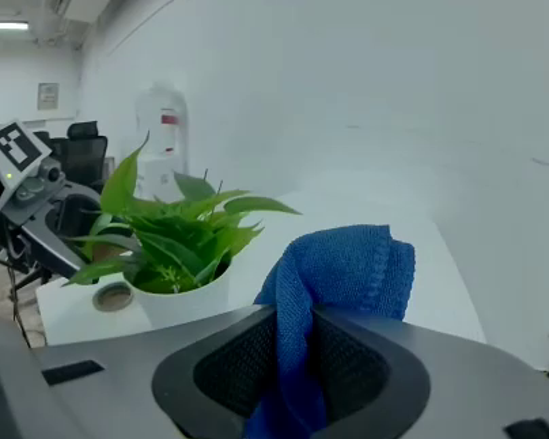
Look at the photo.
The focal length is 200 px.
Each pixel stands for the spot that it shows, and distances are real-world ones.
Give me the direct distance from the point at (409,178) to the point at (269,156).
0.631 m
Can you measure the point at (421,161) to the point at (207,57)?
1.268 m
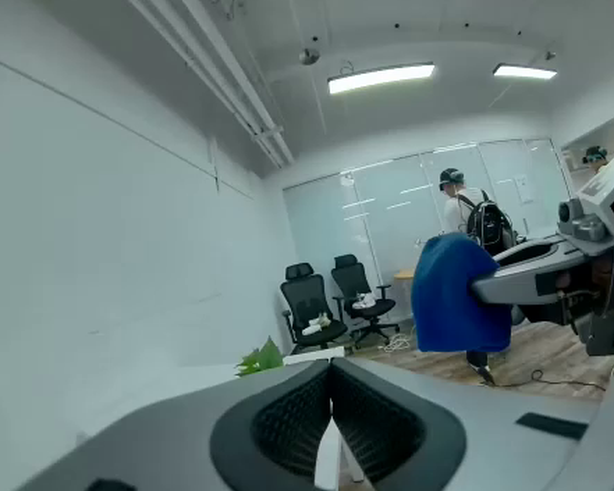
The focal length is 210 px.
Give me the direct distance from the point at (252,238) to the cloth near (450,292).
2.240 m
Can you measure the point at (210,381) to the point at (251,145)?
2.958 m
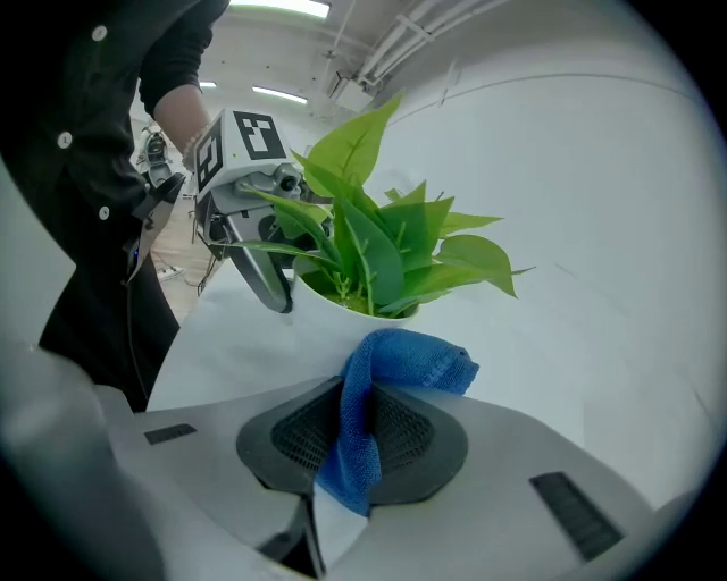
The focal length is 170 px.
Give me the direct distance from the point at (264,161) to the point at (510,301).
0.844 m
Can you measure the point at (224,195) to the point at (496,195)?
0.997 m
